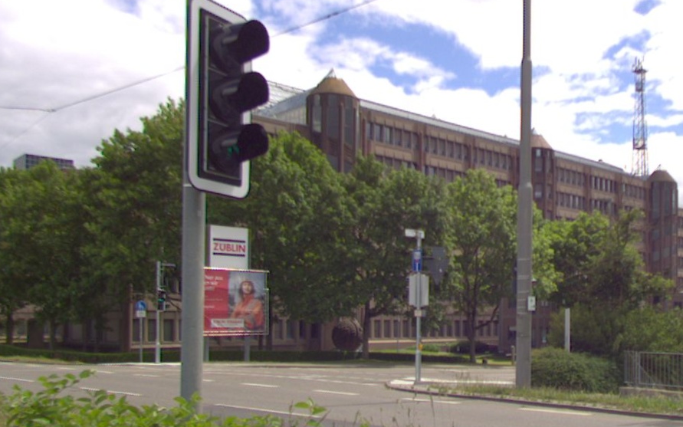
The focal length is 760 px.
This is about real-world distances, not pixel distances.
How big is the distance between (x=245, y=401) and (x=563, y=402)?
6123 mm

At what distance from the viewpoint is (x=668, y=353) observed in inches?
701

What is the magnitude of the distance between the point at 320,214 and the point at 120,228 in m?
11.2

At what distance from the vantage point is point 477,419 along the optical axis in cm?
1135

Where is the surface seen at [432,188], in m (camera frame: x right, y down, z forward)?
(4.95, -1.29, 41.42)

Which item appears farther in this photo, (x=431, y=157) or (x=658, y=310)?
(x=431, y=157)

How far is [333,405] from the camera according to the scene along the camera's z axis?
14165 mm

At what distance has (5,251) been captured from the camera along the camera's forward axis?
4795 cm

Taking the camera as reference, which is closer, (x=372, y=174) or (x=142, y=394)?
(x=142, y=394)

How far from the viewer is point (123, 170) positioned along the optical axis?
47428mm

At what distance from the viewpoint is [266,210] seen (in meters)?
43.4

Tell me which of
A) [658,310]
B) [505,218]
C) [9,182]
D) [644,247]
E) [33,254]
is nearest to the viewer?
[658,310]

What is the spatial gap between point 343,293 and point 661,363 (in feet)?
68.2

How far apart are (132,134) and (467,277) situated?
75.2ft

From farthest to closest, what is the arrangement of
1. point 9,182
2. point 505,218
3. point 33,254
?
point 9,182
point 33,254
point 505,218

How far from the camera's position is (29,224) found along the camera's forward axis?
4827cm

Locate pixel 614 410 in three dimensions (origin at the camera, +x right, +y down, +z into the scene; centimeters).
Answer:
(454, 318, 1205)

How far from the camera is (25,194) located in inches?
2053

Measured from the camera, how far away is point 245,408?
13.7 m

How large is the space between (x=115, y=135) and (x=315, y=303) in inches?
676

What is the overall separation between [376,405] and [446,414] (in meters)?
1.93

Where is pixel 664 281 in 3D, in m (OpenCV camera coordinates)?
(10.31, 2.04, 23.18)

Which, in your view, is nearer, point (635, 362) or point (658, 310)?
point (635, 362)
